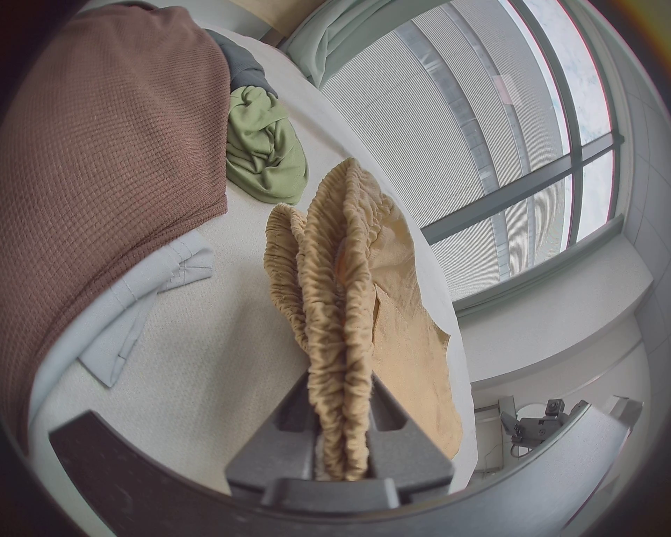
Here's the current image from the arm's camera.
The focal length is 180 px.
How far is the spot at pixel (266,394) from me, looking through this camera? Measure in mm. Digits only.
87
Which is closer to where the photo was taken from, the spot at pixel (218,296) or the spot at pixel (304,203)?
spot at pixel (218,296)
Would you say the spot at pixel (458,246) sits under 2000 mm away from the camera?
Yep.
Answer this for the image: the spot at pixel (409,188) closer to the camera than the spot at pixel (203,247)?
Nope.
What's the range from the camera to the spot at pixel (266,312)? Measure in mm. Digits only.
109
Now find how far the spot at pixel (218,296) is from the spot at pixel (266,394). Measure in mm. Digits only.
63
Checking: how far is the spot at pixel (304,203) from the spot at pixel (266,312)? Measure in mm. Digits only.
131
